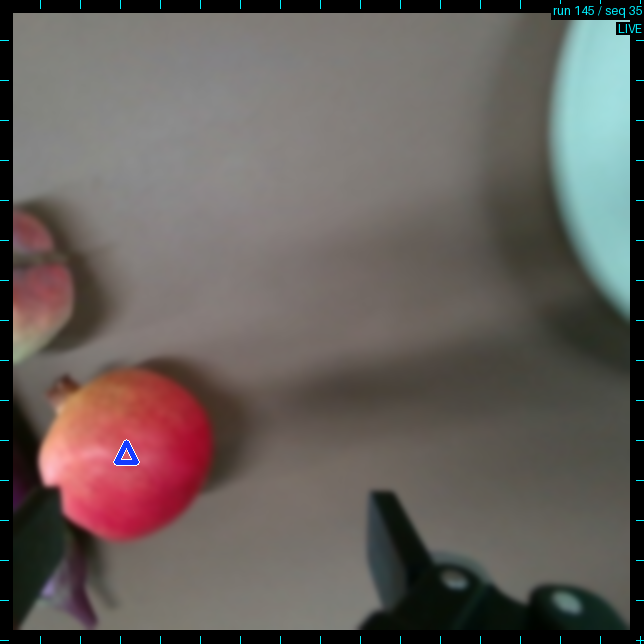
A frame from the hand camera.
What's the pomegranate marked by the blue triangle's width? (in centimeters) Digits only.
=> 7.6
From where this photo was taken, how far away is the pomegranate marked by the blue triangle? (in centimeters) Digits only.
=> 21.4
